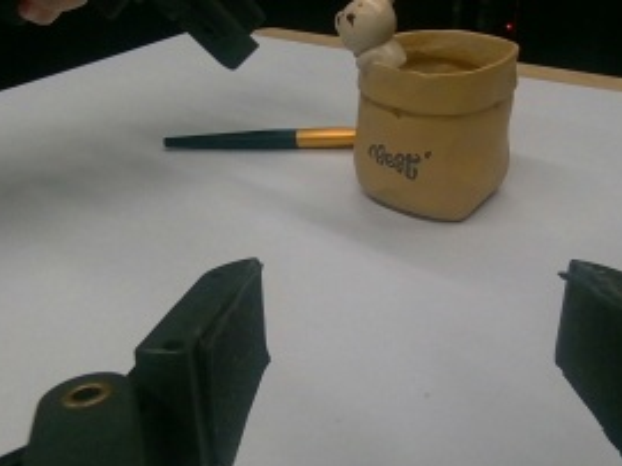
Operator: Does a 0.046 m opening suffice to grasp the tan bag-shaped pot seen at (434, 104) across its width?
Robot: no
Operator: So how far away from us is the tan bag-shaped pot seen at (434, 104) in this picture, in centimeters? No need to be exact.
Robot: 22 cm
